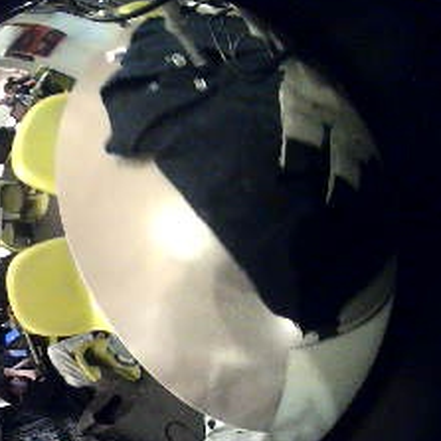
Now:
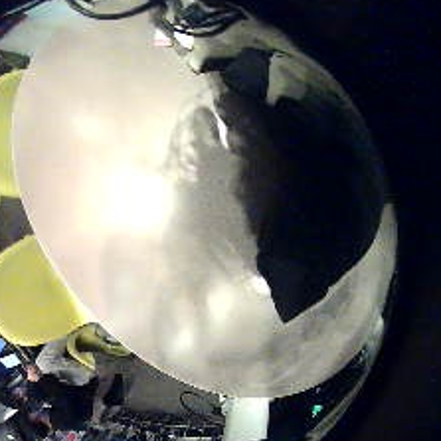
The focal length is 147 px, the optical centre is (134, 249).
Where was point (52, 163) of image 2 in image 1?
[77, 159]
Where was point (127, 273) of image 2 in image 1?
[109, 232]
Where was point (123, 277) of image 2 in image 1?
[106, 236]
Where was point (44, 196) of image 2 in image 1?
[69, 182]
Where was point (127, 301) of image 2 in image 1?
[107, 260]
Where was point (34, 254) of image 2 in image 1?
[64, 253]
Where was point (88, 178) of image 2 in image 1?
[95, 165]
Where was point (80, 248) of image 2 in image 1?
[83, 216]
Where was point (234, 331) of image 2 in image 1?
[201, 298]
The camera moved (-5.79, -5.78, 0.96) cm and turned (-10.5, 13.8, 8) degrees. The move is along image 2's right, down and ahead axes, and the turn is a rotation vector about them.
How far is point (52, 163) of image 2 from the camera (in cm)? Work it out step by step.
Same point in image 1: (77, 159)
Lens distortion: too large to triangulate
Depth by eye ≈ 12.3 cm
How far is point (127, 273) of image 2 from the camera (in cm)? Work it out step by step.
Same point in image 1: (109, 232)
Lens distortion: small
Without the rotation = (109, 232) rotated by (10.5, -13.8, -8) degrees = (64, 208)
Disparity in y = 208 - 273 = -65 px
Pixels from centre = 208 - 249 = -41 px
Depth = (focal length × move down - pixels from centre × move ahead) / disparity = (147 × (-5.78) - (-41) × 0.96) / (-65) = (-849.66 - (-39.36)) / (-65) = -810.3 / (-65) = 12.5 cm
